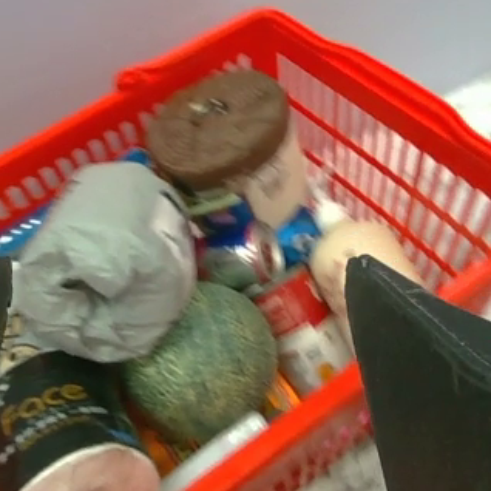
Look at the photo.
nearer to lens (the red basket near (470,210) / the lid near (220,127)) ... red basket
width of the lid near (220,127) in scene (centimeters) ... 11.7
